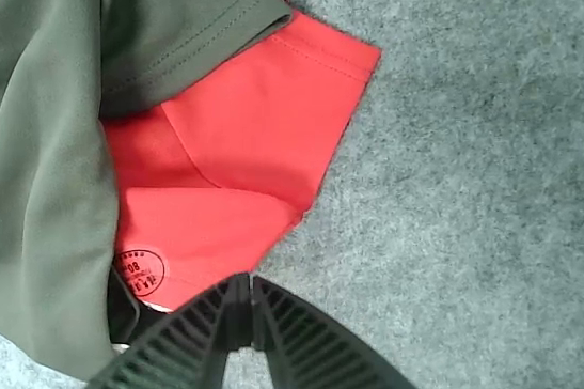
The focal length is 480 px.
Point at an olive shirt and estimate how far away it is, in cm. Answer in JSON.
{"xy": [35, 108], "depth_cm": 20.2}
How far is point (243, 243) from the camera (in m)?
0.208
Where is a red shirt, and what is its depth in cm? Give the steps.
Position in the image: (249, 138)
Edge pixels: (118, 232), (364, 87)
Span in the image = √((364 - 118)² + (232 - 87)²) = 286 px
True span ≈ 13.4 cm
Depth = focal length × true span / span in the image = 480 × 13.4 / 286 = 22.5 cm
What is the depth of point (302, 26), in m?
0.232
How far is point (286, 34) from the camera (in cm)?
23.2
